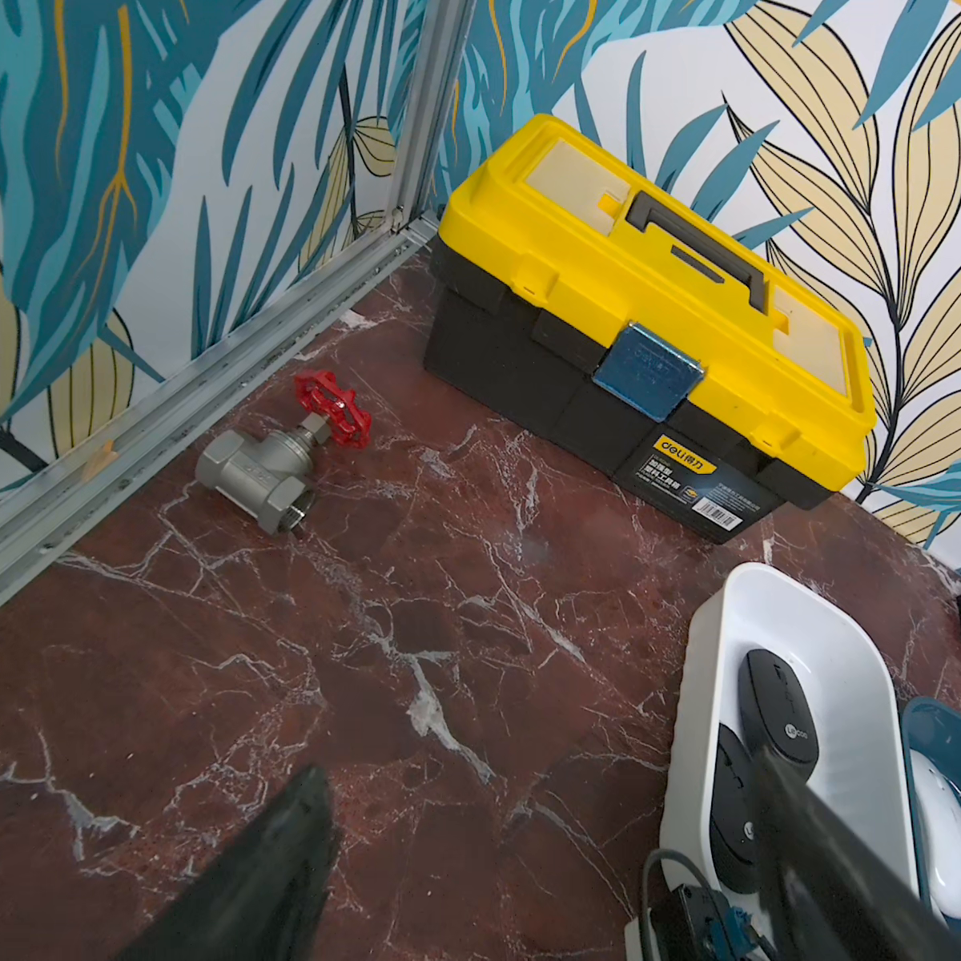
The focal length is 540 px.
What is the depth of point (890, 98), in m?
0.457
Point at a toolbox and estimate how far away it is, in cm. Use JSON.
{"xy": [614, 328], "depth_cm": 38.1}
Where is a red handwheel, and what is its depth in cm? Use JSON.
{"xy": [326, 398], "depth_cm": 38.1}
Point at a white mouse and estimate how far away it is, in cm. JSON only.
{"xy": [955, 882], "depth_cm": 41.0}
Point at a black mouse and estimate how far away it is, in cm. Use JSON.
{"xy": [774, 709], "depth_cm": 42.3}
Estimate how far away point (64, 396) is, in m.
0.350
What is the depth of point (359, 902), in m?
0.280
